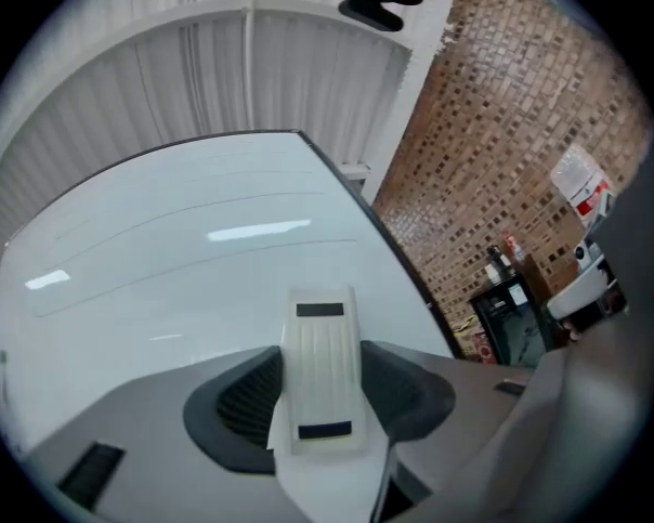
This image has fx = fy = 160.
Query: How far off is the eraser at [324, 361] from whoever took this picture (meters)?
Result: ~0.09 metres.
Query: i need the depth for the surface at [391, 387]
(Unit: meters)
Result: ~0.07 metres.
Query: Depth estimate for the surface at [411, 209], please. (Unit: meters)
Result: ~1.81 metres.
Query: Give me the range from the camera to the surface at [436, 152]. (Unit: meters)
Result: ~1.24 metres.
